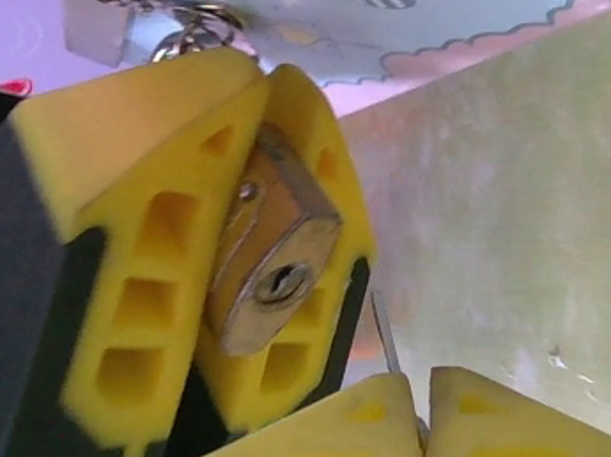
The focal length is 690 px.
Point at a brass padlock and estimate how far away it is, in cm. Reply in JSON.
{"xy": [270, 245], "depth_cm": 10.3}
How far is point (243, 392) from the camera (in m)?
0.119
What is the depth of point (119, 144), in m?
0.102
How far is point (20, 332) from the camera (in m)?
0.096
